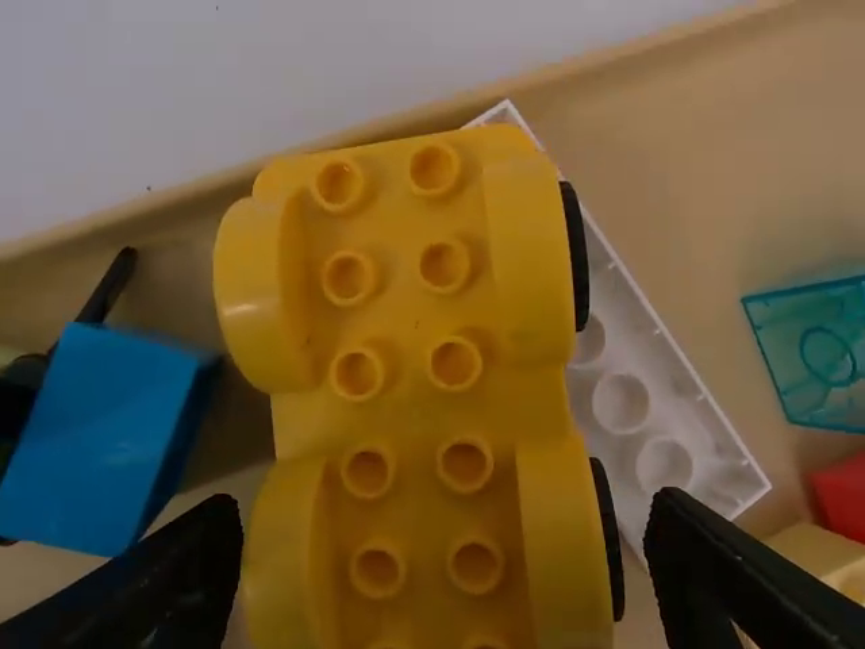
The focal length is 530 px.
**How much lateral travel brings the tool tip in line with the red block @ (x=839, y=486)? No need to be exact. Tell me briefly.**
9 centimetres right to line up with the red block @ (x=839, y=486).

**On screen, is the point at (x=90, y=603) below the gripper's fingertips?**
Yes.

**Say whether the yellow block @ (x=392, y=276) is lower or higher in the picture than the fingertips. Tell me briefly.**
In the picture, the yellow block @ (x=392, y=276) appears higher than the fingertips.

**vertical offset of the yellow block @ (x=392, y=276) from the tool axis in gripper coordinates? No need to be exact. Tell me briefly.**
The gripper should go 4 centimetres up.

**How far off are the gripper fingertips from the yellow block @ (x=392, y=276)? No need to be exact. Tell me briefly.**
5 centimetres.

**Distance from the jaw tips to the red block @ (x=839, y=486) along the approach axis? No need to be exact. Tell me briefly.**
Around 2 centimetres to go.

